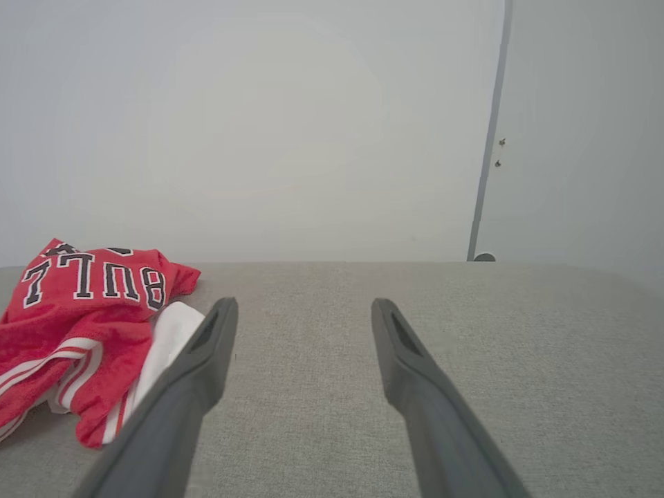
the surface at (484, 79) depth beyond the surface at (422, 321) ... 7.8 inches
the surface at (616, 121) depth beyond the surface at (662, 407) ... 13.5 inches
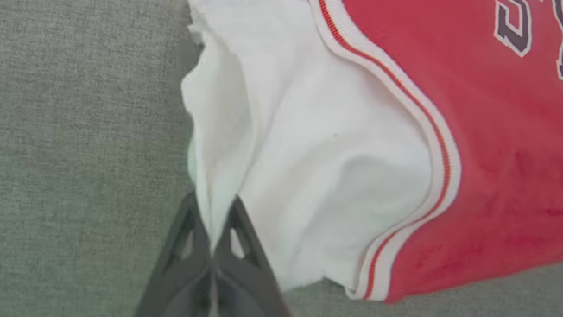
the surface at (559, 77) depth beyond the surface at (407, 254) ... 2.0 inches
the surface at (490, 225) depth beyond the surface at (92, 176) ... 1.5 inches
